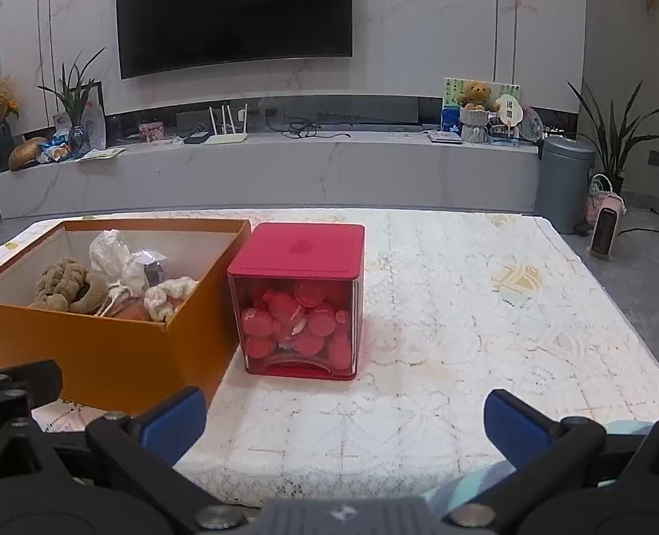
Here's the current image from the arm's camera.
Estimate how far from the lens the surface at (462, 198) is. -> Approximately 1.88 m.
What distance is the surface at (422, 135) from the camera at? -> Approximately 1.92 m.
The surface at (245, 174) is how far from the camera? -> Roughly 1.93 m.
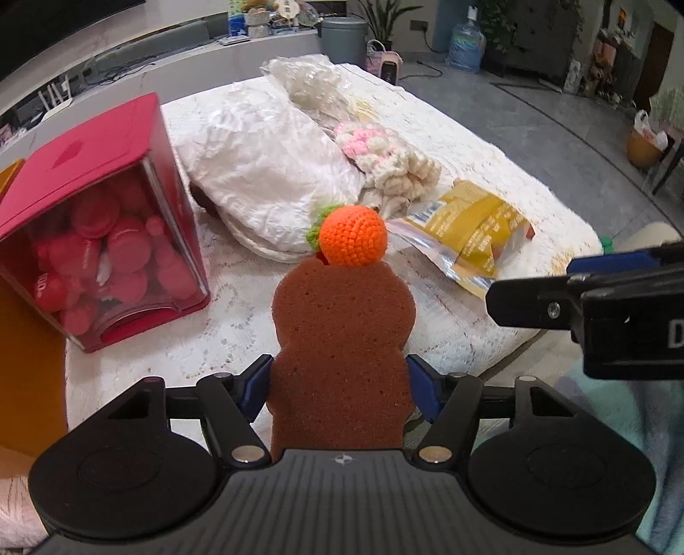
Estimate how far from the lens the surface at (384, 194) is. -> Approximately 0.25 m.
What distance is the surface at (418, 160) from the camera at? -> Approximately 0.23 m.
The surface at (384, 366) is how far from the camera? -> Roughly 0.14 m.
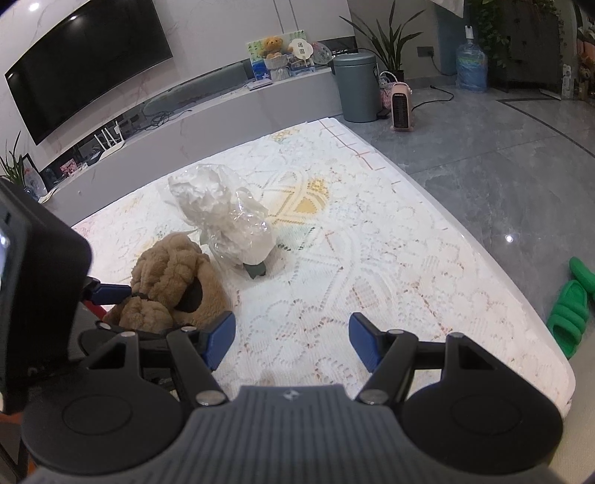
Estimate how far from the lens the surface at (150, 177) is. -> Approximately 1.52 m.
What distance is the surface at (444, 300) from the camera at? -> Approximately 0.19 m.
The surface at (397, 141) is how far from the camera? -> Roughly 1.16 m.
